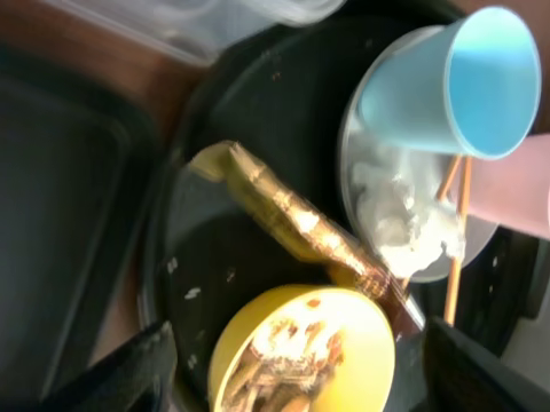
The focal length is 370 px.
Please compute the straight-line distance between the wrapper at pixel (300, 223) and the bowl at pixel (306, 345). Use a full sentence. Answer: The distance from the wrapper at pixel (300, 223) to the bowl at pixel (306, 345) is 9.2 centimeters.
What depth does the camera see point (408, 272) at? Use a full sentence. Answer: The camera is separated from point (408, 272) by 24.0 centimeters.
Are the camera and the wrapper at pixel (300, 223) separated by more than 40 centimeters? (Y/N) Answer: N
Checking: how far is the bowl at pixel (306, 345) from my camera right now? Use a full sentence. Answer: The photo places the bowl at pixel (306, 345) at a depth of 24.2 centimeters.
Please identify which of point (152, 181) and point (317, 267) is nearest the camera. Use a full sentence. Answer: Comparing how far point (152, 181) and point (317, 267) are from the camera, the nearer is point (152, 181).
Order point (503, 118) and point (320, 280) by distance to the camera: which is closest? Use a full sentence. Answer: Between point (320, 280) and point (503, 118), the nearer to the camera turns out to be point (503, 118).
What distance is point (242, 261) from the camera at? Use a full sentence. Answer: Measured from the camera, point (242, 261) is 23.2 centimeters away.
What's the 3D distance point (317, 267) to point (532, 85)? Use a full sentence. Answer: The 3D distance between point (317, 267) and point (532, 85) comes to 17.0 centimeters.
